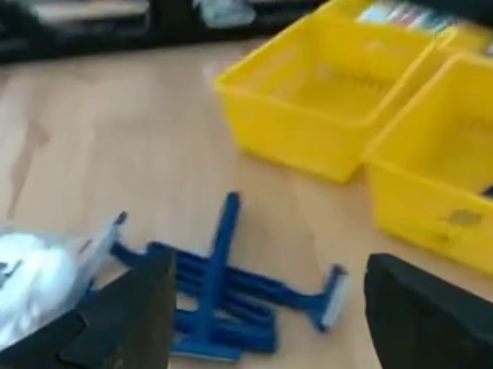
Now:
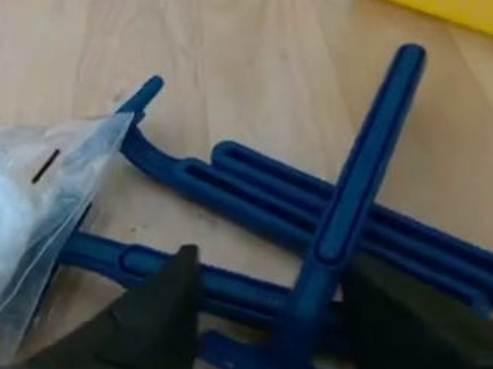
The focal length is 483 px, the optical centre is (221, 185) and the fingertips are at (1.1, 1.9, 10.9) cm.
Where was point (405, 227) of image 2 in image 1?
[242, 271]
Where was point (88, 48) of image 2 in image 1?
[90, 185]
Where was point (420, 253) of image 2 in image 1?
[246, 283]
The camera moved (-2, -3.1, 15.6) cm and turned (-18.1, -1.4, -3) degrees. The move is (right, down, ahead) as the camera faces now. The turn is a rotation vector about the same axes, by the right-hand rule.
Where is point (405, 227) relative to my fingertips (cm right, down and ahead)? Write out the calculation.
Same point in image 1: (242, 271)
Lens distortion: small
With the camera's turn undone = (242, 271) rotated by (18.1, 1.4, 3) degrees = (253, 118)
Disparity in x = 253 - 405 = -152 px
Pixels from centre = 253 - 221 = 32 px
Depth = (focal length * move right - pixels from centre * move ahead) / disparity = (483 * (-2) - 32 * 15.6) / (-152) = (-966 - 499.2) / (-152) = -1465.2 / (-152) = 9.6 cm
Right of the camera = (x - centre x) * depth / focal length = (405 - 221) * 9.6 / 483 = 3.7 cm
Down from the camera = (y - centre y) * depth / focal length = (227 - 185) * 9.6 / 483 = 0.8 cm
From the fingertips = (right, down, depth) - fingertips = (3.7, 0.8, 9.6) - (1.1, 1.9, 10.9) = (2.6, -1.1, -1.3) cm
Is that point where the fingertips would close? maybe
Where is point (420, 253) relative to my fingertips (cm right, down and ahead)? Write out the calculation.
Same point in image 1: (246, 283)
Lens distortion: small
With the camera's turn undone = (246, 283) rotated by (18.1, 1.4, 3) degrees = (256, 130)
Disparity in x = 256 - 420 = -164 px
Pixels from centre = 256 - 221 = 35 px
Depth = (focal length * move right - pixels from centre * move ahead) / disparity = (483 * (-2) - 35 * 15.6) / (-164) = (-966 - 546) / (-164) = -1512 / (-164) = 9.2 cm
Right of the camera = (x - centre x) * depth / focal length = (420 - 221) * 9.2 / 483 = 3.8 cm
Down from the camera = (y - centre y) * depth / focal length = (253 - 185) * 9.2 / 483 = 1.3 cm
From the fingertips = (right, down, depth) - fingertips = (3.8, 1.3, 9.2) - (1.1, 1.9, 10.9) = (2.7, -0.6, -1.7) cm
Is that point where the fingertips would close? maybe
